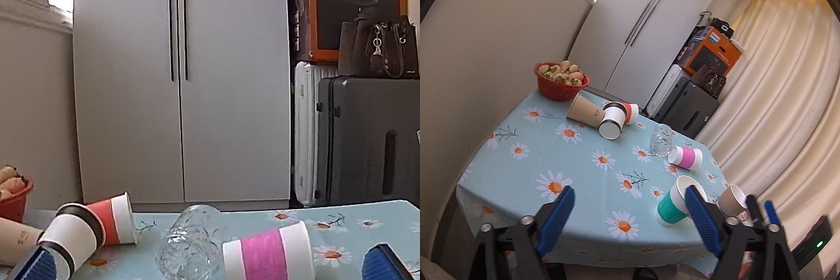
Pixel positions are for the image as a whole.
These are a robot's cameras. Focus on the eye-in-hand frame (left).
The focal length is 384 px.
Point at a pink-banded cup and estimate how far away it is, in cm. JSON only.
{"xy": [267, 256], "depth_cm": 37.9}
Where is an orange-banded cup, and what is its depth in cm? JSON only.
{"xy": [112, 217], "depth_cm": 50.0}
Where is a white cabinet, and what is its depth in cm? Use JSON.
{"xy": [180, 12], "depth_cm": 166.5}
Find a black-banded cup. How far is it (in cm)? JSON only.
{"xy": [67, 239], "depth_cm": 42.3}
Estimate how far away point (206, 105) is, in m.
1.74
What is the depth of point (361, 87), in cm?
120.3
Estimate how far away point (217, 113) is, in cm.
174.7
